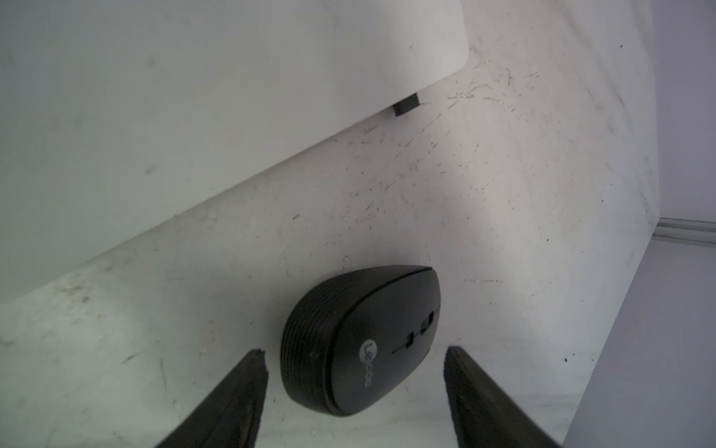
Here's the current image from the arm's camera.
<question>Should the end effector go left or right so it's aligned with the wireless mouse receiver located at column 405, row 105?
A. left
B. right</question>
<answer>B.</answer>
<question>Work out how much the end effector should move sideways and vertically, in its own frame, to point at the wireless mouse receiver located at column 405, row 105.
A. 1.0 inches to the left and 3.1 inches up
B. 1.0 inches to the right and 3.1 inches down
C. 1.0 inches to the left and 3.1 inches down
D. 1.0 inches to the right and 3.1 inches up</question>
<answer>D.</answer>
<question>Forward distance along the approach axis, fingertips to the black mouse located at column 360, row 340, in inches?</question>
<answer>0.4 inches</answer>
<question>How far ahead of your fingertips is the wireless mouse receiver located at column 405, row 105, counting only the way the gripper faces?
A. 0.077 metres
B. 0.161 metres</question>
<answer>A.</answer>
